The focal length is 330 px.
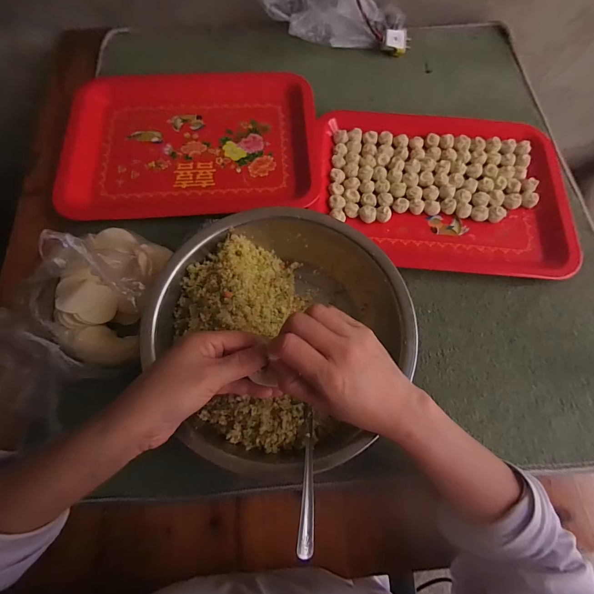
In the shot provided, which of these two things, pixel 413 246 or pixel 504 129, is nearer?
pixel 413 246

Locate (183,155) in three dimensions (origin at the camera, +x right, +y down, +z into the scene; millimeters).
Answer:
(-175, -219, 508)

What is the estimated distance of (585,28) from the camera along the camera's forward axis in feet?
2.19

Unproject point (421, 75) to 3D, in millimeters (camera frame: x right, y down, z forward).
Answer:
(225, -399, 590)

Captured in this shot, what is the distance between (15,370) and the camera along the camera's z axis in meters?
0.39

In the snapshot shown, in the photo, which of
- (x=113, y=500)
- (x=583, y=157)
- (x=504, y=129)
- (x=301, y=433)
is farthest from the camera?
(x=583, y=157)

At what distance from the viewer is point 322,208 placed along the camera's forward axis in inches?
18.42

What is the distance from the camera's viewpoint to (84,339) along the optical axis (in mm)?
377

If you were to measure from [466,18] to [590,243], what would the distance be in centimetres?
49.5

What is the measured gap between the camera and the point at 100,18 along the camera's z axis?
0.58 meters

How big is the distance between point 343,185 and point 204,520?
45.8 cm

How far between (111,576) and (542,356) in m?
0.55

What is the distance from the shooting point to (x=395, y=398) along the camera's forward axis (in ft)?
0.87

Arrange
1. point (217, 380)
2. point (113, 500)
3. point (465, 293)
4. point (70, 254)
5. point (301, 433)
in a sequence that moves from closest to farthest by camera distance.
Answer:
point (217, 380)
point (301, 433)
point (113, 500)
point (70, 254)
point (465, 293)

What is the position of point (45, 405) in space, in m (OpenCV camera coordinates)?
(-0.284, 0.122, 0.370)

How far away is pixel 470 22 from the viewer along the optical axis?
63.3cm

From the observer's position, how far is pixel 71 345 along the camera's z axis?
0.37 m

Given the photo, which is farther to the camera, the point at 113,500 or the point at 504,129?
the point at 504,129

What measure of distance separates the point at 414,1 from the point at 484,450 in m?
0.75

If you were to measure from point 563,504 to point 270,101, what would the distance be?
676 millimetres

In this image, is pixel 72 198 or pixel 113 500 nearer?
pixel 113 500

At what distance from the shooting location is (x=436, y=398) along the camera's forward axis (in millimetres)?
394

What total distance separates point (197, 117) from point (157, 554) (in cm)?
59.4
